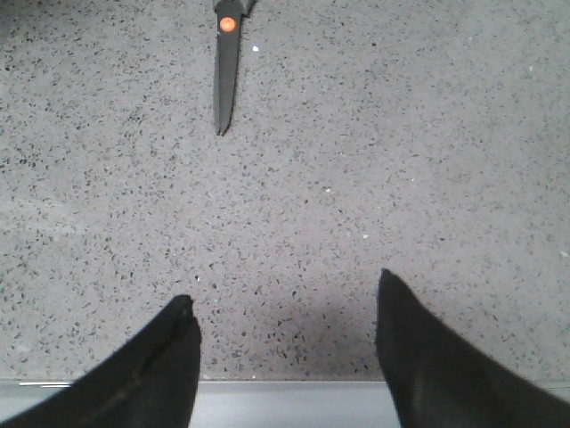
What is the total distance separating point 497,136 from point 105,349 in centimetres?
26.1

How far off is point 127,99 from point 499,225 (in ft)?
0.76

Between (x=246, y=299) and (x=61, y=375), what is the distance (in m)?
0.09

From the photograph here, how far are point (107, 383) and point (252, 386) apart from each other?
0.15 metres

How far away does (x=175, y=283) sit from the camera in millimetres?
225

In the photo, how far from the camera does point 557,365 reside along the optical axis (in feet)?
0.76

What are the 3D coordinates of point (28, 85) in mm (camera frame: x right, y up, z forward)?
(-150, 70, 261)

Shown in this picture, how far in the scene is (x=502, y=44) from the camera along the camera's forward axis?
0.32 meters

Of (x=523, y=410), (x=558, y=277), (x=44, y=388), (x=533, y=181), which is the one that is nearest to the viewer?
(x=523, y=410)

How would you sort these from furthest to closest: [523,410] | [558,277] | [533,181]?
[533,181], [558,277], [523,410]

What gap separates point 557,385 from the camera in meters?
0.23

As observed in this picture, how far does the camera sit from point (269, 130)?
0.27 metres

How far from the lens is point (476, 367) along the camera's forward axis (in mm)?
76

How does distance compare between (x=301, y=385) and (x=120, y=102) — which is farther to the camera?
(x=120, y=102)

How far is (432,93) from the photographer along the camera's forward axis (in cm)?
29.4

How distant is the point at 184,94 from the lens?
0.892 feet

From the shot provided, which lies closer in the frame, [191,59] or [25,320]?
[25,320]

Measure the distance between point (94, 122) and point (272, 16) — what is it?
0.14 meters

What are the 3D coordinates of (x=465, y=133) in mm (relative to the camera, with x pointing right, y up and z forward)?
(118, 45, 284)

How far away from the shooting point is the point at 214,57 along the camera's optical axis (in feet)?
0.94

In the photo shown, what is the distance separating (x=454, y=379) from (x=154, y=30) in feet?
0.92

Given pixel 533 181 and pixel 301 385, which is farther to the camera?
pixel 533 181

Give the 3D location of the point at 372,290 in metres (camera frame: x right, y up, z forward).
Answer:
(0.048, -0.046, 0.235)
